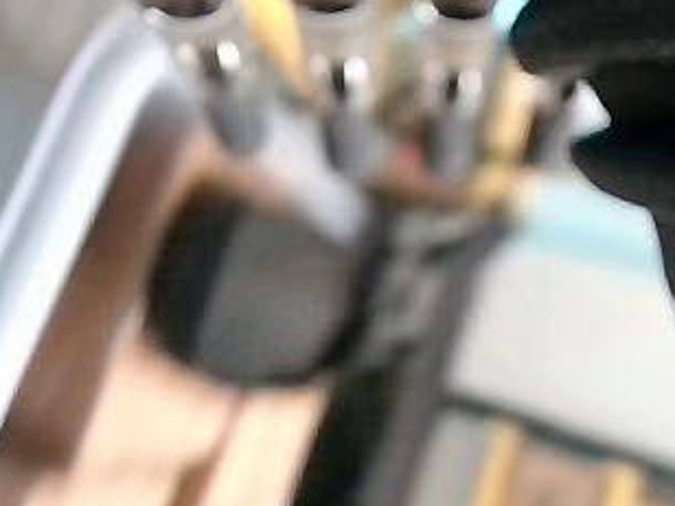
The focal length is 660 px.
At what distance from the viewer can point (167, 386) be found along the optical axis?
385 millimetres

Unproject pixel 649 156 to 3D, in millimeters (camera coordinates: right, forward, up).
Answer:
(28, 60, 9)

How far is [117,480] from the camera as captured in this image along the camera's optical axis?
0.37m

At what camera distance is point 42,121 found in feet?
0.99

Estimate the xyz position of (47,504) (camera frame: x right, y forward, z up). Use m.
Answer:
(-0.144, 0.327, -0.125)

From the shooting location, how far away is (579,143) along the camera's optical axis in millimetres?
68

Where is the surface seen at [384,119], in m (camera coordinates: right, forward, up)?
(0.014, 0.195, 0.038)

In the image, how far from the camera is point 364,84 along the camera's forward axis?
0.474 feet

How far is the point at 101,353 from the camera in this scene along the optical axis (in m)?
0.34

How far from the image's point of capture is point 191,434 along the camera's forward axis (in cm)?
41.6

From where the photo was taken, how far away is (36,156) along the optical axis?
29.8 cm

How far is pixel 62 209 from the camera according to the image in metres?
0.30
